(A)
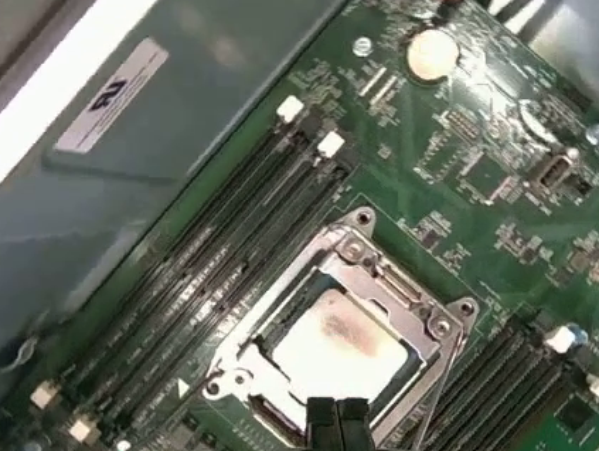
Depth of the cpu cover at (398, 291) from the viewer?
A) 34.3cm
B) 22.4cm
B) 22.4cm
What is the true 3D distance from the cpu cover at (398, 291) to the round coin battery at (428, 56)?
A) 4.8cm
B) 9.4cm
B) 9.4cm
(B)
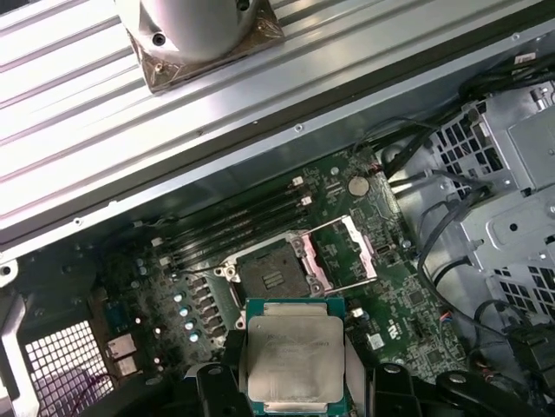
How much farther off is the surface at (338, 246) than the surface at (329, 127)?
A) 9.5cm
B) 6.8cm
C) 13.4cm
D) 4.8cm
C) 13.4cm
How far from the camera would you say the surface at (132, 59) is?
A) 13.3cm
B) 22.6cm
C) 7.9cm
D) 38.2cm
D) 38.2cm
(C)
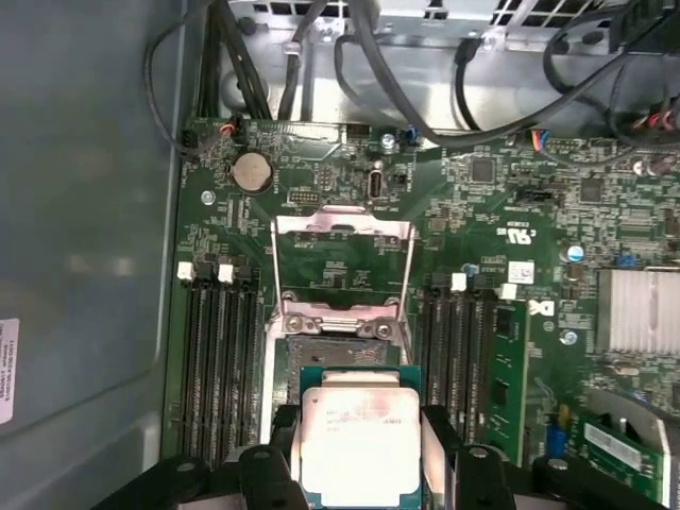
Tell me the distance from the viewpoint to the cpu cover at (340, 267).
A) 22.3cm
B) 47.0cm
A) 22.3cm
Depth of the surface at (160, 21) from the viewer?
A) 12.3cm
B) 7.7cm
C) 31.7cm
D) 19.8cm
D) 19.8cm
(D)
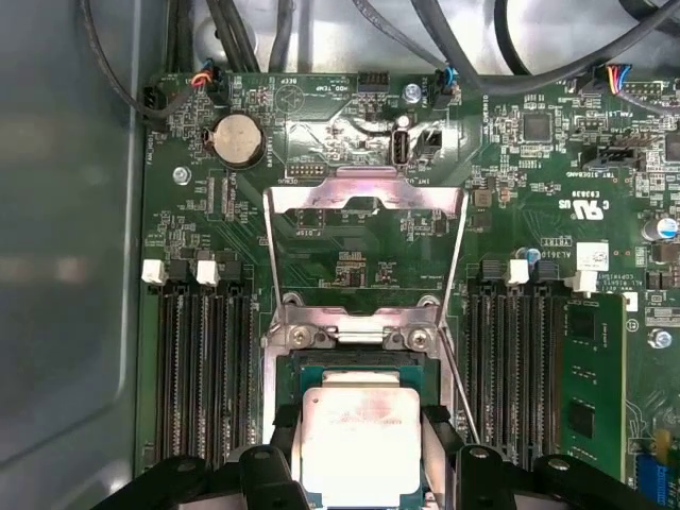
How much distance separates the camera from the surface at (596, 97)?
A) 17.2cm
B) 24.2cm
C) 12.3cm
A) 17.2cm
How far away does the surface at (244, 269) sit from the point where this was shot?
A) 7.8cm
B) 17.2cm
B) 17.2cm
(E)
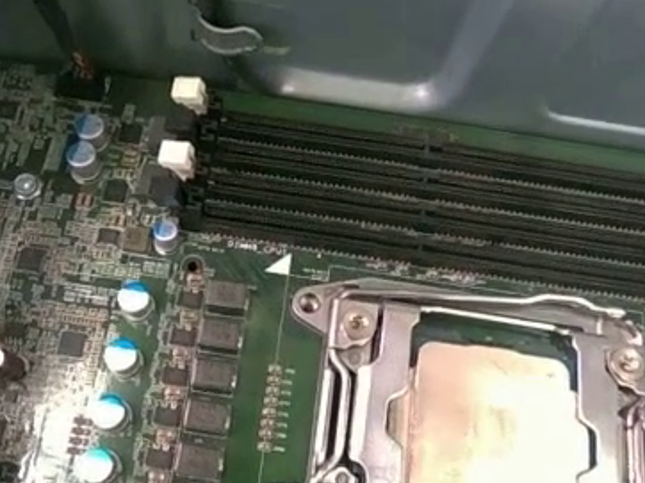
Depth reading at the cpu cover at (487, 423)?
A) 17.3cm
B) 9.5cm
A) 17.3cm
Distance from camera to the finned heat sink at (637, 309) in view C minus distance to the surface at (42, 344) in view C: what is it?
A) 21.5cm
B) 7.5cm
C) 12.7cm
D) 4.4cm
B) 7.5cm
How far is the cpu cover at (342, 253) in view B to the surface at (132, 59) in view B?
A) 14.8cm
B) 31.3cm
B) 31.3cm
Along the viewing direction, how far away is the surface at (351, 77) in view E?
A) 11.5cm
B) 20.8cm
B) 20.8cm
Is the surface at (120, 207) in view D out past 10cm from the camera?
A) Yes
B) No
A) Yes
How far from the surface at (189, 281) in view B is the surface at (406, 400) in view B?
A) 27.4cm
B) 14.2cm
A) 27.4cm
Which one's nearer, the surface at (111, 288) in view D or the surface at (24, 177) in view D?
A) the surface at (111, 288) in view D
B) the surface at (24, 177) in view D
B) the surface at (24, 177) in view D
